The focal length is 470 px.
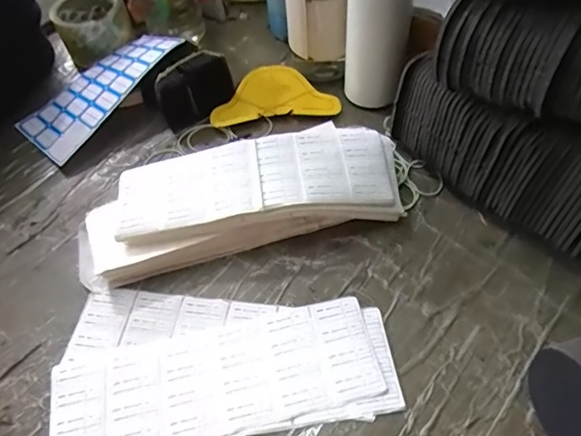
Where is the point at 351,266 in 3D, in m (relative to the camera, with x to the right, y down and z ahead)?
(0.055, 0.044, 0.425)

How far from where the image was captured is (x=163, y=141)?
20.80 inches

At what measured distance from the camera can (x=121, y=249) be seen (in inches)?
16.45

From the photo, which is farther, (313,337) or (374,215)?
(374,215)

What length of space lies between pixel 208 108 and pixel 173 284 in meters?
0.220

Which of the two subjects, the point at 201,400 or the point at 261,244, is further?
the point at 261,244

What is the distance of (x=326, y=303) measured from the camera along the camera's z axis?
0.401 m

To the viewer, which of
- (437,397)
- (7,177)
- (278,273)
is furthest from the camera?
(7,177)

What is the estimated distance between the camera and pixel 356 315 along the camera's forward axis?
391mm

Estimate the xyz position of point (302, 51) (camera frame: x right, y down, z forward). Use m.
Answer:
(0.014, -0.191, 0.539)

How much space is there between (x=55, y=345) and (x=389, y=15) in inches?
16.78

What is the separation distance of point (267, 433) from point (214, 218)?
0.588 feet

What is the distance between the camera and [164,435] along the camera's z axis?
0.347 m

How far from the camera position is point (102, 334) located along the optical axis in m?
0.400

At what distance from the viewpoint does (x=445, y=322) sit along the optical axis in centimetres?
38.7

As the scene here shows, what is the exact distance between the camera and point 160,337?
0.395 meters

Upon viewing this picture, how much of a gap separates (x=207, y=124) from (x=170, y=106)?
4.5cm

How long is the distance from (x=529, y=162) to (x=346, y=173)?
150mm

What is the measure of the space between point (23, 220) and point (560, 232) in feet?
1.651

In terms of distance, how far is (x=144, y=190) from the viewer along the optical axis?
1.421 ft

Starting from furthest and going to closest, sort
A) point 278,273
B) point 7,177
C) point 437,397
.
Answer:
point 7,177
point 278,273
point 437,397

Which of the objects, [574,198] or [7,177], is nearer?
[574,198]

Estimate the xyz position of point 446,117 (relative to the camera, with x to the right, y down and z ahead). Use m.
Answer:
(0.140, -0.090, 0.420)
